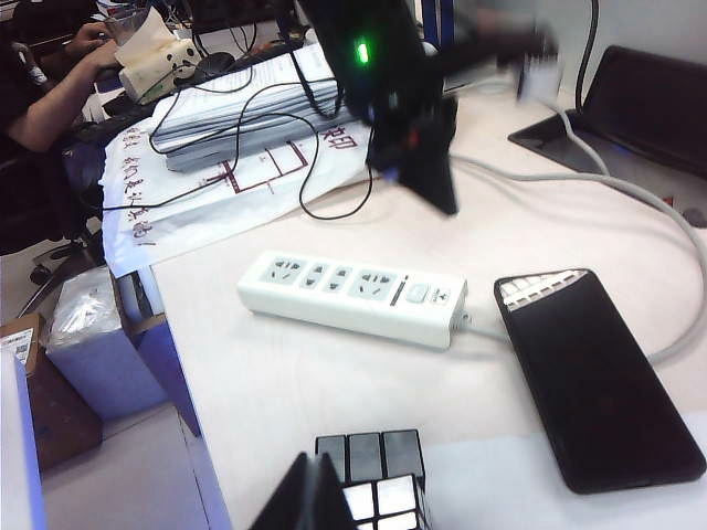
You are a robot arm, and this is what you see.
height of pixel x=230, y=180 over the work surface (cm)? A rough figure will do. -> Its height is 2 cm.
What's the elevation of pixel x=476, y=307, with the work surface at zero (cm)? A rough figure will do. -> Its height is 0 cm.
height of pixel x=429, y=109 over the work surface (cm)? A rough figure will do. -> It's 19 cm up.
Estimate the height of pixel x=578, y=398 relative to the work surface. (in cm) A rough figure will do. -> Its height is 2 cm.
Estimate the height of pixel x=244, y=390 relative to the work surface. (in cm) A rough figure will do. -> Its height is 0 cm.
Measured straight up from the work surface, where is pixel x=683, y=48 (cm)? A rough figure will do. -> Its height is 9 cm.
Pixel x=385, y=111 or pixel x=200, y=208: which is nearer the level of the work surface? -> It's pixel x=200, y=208.
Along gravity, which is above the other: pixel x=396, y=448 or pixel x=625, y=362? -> Pixel x=396, y=448 is higher.
